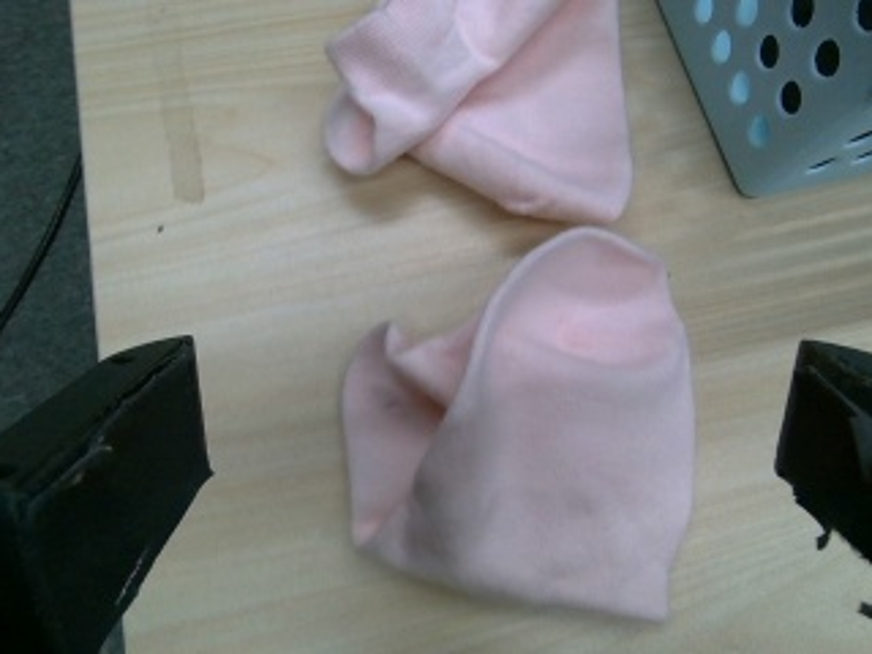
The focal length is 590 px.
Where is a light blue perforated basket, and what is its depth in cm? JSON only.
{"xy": [851, 88], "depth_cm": 14.0}
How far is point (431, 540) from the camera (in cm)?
14.6
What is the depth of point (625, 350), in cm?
16.6
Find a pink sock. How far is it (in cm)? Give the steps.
Location: (519, 418)
Edge pixels: (344, 423), (693, 423)
Size in pixels = 693 − 344 = 349 px
Actual size ≈ 9.7 cm
Depth = focal length × actual size / size in pixels = 590 × 9.7 / 349 = 16.4 cm
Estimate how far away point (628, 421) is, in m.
0.16
